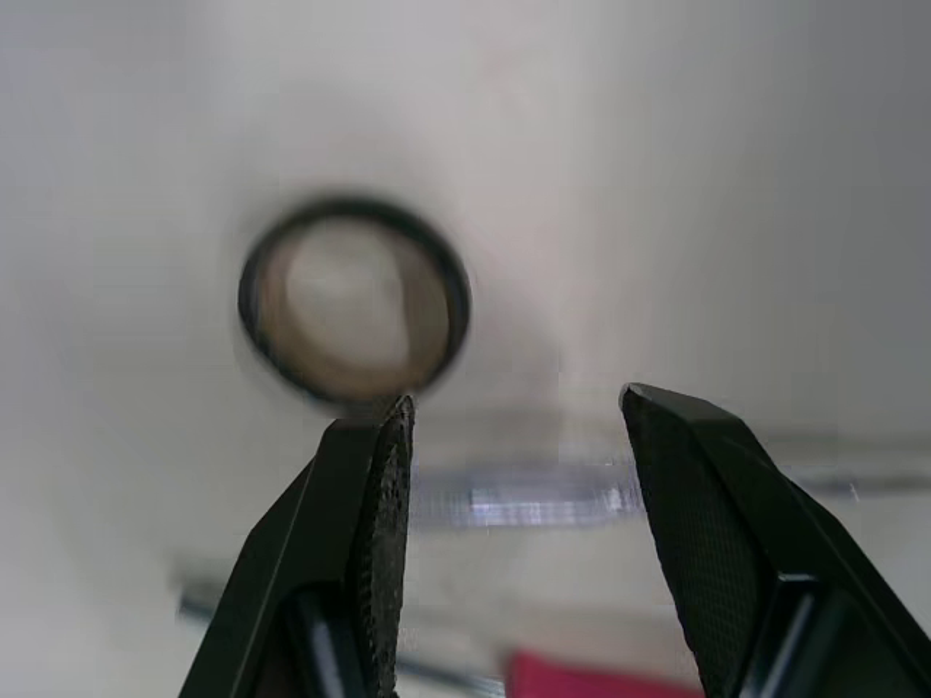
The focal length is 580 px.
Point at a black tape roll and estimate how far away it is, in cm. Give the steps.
Position in the image: (259, 284)
Opposite edges: (278, 222), (435, 380)
Span in the image = √((435 − 278)² + (380 − 222)²) = 223 px
Physical span ≈ 3.9 cm
Distance from the camera = focal length × physical span ÷ span in the image = 580 × 3.9 ÷ 223 = 10.1 cm
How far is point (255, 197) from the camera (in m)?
0.095
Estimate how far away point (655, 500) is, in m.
0.094
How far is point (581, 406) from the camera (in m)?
0.109
